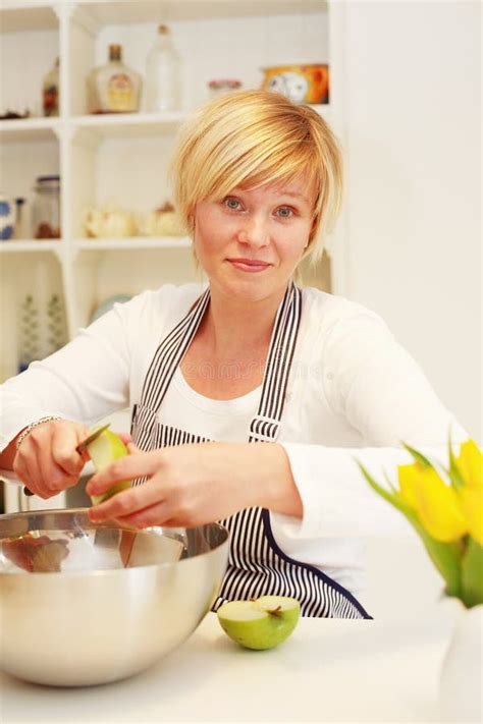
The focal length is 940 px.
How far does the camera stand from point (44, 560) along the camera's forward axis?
3.59 feet

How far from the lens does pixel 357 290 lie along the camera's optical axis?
279 centimetres

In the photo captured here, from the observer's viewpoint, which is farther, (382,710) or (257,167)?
(257,167)

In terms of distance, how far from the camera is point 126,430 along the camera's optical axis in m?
2.93

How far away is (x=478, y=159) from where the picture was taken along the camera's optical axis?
8.92 ft

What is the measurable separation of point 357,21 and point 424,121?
1.18ft

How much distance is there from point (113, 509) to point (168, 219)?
221cm

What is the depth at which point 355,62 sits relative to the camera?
2.79 m

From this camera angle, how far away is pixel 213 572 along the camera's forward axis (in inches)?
36.9

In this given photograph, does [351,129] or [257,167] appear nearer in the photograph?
[257,167]

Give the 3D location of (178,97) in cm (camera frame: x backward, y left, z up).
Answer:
(-311, 21, 88)

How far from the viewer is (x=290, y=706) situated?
0.84 m

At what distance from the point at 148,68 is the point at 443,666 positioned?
2.65m

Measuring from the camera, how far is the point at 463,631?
0.75 meters

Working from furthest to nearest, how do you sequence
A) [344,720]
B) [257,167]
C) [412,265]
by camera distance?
[412,265] → [257,167] → [344,720]

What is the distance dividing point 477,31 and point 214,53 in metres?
0.91

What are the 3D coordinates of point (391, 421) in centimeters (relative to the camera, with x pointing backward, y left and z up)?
(-123, -20, -8)

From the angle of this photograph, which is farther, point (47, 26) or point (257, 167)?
point (47, 26)

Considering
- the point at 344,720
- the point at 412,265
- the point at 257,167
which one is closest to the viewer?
the point at 344,720

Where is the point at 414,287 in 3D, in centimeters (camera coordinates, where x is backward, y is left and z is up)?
(-276, -51, 22)

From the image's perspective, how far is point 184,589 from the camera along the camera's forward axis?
2.92 feet

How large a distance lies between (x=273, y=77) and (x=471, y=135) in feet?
2.11

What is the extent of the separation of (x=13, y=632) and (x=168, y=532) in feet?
0.95
